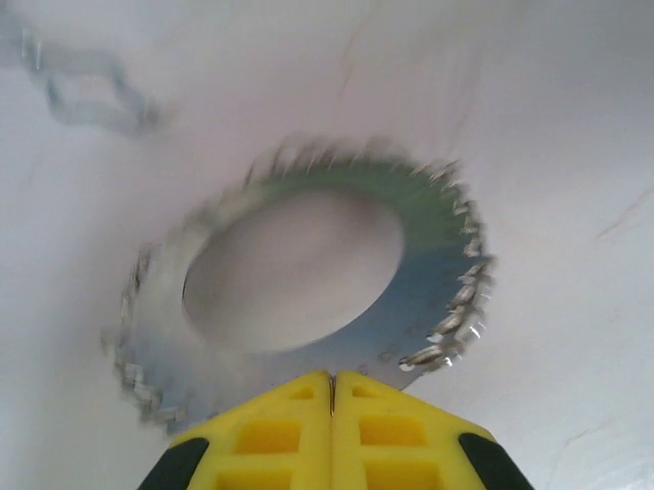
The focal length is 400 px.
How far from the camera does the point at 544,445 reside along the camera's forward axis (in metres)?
0.161

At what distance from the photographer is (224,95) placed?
226 mm

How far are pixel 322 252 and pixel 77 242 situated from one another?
13.3 cm

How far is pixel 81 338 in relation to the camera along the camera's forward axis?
19.9cm

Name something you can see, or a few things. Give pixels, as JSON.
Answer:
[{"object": "keyring", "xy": [434, 260]}]

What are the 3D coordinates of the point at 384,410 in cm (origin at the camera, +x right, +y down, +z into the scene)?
(1.0, 3.0, 7.3)

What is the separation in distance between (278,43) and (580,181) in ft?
0.580

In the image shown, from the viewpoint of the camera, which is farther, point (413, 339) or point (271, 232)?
point (271, 232)

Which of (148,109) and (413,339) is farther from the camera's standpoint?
(148,109)

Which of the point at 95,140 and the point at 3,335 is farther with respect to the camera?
the point at 95,140

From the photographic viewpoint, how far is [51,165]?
0.229 metres

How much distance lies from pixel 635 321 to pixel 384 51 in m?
0.178

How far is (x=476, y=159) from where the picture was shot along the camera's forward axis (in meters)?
0.197

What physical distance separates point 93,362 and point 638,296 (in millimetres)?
252

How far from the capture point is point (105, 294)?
203 mm

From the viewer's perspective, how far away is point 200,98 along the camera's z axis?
22.8 cm

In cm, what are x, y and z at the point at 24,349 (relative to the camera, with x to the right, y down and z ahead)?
(-15.4, 5.3, 20.1)

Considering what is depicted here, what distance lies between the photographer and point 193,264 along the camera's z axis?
20.2 cm
